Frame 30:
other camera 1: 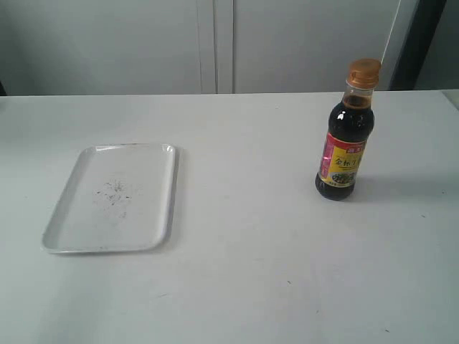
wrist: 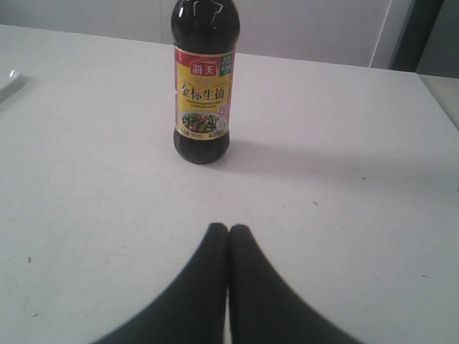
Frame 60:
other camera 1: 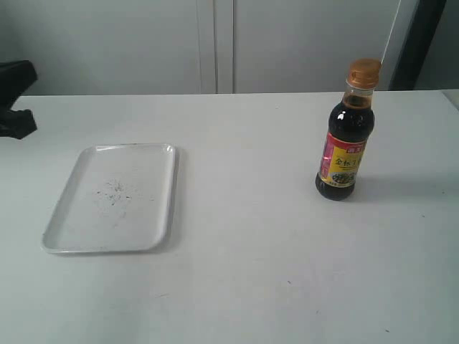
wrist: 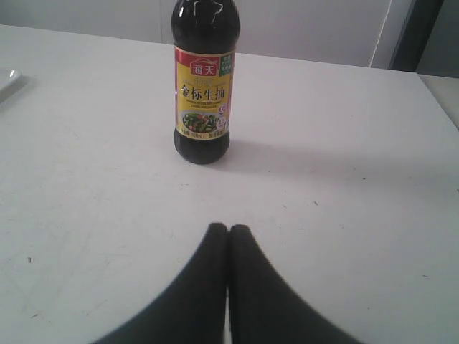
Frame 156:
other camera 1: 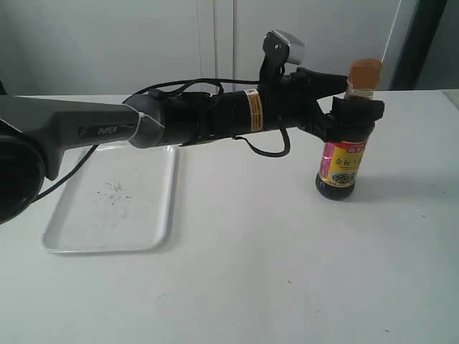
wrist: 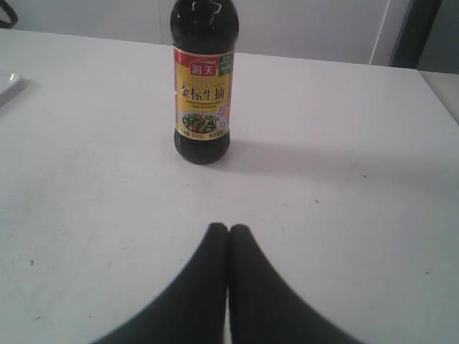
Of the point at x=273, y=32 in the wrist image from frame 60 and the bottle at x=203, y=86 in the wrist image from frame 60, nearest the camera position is the bottle at x=203, y=86 in the wrist image from frame 60.
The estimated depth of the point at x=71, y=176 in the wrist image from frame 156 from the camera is 38.0 cm.
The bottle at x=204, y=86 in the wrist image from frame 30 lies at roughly 34.0 cm from the camera.
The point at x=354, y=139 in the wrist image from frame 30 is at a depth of 47.1 cm.
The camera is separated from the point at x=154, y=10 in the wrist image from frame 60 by 103.6 cm.
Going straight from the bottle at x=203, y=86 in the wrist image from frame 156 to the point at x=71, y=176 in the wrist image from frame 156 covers 17.4 cm.
